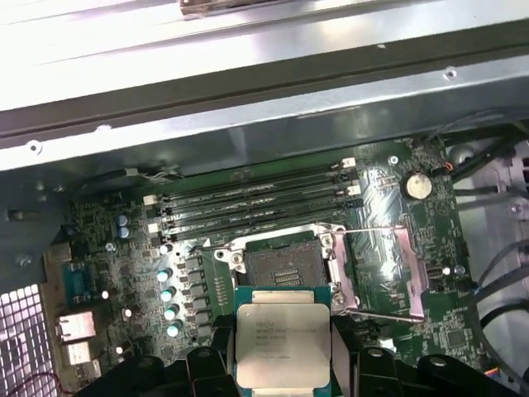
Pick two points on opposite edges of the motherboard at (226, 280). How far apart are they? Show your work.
True span ≈ 30.6 cm
Edge pixels: (66, 301), (465, 250)
Span in the image = sqrt((465 - 66)^2 + (301 - 250)^2) = 402 px
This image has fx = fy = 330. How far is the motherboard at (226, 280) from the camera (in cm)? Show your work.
Distance = focal length * true span / span in the image = 330 * 30.6 / 402 = 25.1 cm
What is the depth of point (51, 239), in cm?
20.2
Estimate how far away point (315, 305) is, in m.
0.146
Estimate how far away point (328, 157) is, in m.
0.256
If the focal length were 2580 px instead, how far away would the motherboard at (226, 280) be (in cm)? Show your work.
Distance = focal length * true span / span in the image = 2580 * 30.6 / 402 = 196.4 cm
